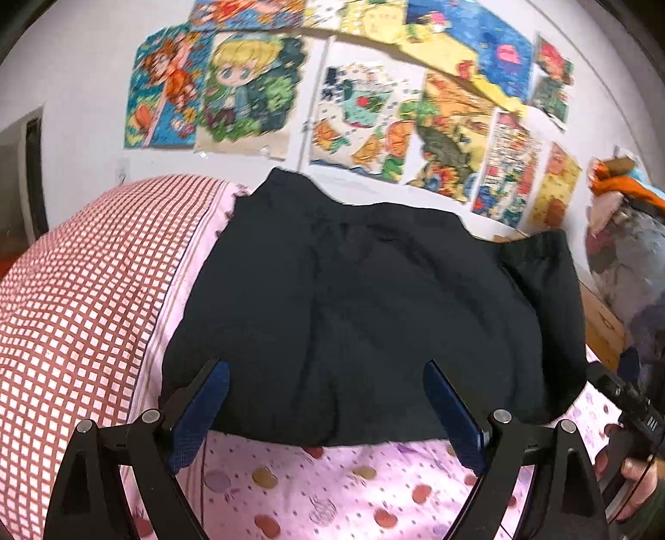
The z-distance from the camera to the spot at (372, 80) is 21.8 inches.
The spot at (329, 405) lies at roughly 6.8 inches from the camera.
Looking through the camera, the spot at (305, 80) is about 21.1 inches away.
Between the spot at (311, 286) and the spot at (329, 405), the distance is 3.7 inches.
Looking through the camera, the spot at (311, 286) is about 8.4 inches away.
